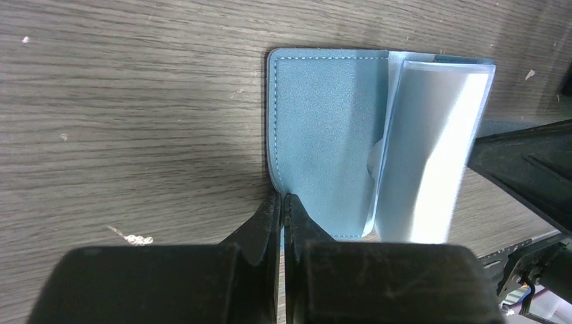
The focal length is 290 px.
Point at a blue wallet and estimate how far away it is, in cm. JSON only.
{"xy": [366, 106], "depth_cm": 14.5}
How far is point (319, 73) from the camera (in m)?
0.13
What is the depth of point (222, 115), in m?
0.12
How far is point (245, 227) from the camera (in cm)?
9.5
